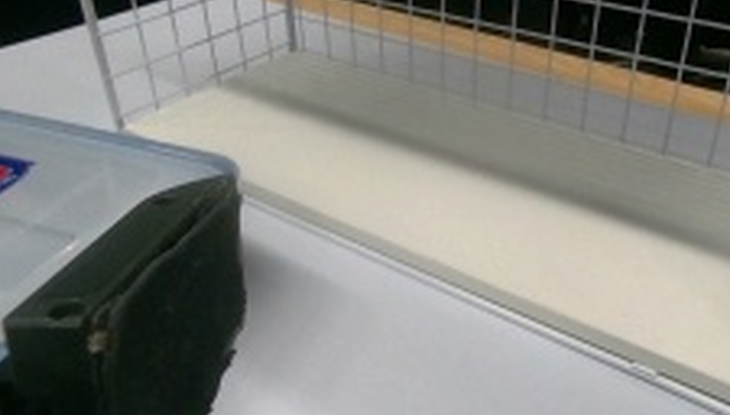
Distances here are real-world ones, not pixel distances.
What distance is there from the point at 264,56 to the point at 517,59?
0.198 metres

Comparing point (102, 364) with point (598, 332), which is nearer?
point (102, 364)

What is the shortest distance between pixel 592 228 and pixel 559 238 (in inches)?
0.74

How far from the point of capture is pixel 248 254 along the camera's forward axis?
358 millimetres

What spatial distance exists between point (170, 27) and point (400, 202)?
1.197 ft

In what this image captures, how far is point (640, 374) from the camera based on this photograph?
271 millimetres

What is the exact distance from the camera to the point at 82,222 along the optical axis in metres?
0.272

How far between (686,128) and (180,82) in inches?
14.05

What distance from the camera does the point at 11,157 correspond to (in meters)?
0.314

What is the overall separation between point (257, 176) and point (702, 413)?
24.8 cm

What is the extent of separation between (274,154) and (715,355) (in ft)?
0.839

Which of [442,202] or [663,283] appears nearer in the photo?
[663,283]

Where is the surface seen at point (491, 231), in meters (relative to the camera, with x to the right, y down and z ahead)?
(0.062, 0.012, 0.338)

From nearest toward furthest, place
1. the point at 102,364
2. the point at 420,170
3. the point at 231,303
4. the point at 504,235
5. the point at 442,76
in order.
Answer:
1. the point at 102,364
2. the point at 231,303
3. the point at 504,235
4. the point at 420,170
5. the point at 442,76

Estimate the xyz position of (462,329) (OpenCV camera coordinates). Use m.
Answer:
(0.043, 0.052, 0.303)

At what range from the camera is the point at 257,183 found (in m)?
0.387

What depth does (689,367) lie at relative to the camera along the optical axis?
0.259m

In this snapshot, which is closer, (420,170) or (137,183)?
(137,183)

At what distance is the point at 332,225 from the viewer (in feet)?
1.176

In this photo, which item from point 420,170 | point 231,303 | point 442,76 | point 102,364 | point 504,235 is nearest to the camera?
point 102,364

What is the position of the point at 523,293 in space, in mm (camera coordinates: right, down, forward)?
(69, 37, 300)

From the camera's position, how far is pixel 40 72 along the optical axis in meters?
0.560

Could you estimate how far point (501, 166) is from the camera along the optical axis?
1.267 feet
